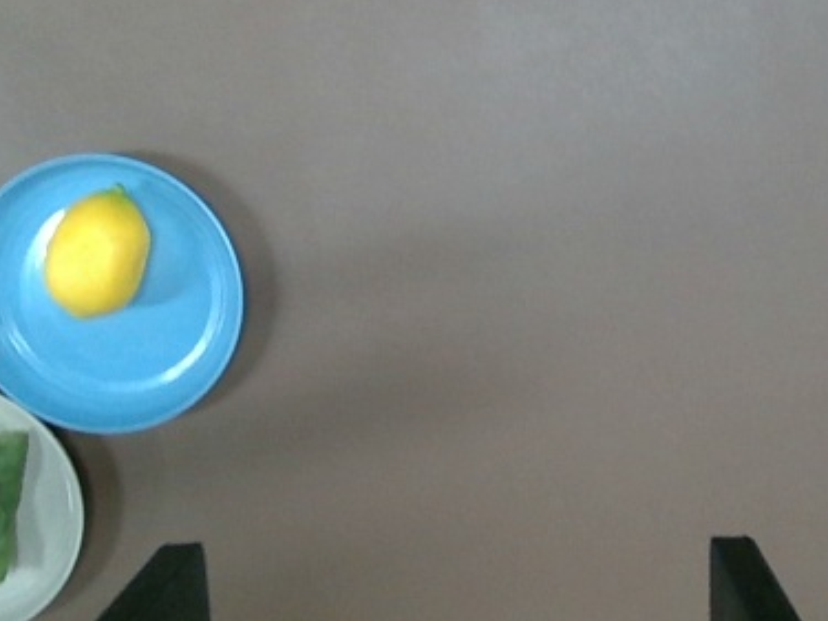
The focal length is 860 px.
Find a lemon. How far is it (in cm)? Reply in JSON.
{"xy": [98, 253], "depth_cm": 55.5}
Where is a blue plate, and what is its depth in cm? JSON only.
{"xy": [126, 370], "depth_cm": 62.2}
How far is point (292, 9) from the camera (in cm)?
60.4
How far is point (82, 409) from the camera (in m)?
0.61
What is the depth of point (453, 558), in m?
0.66
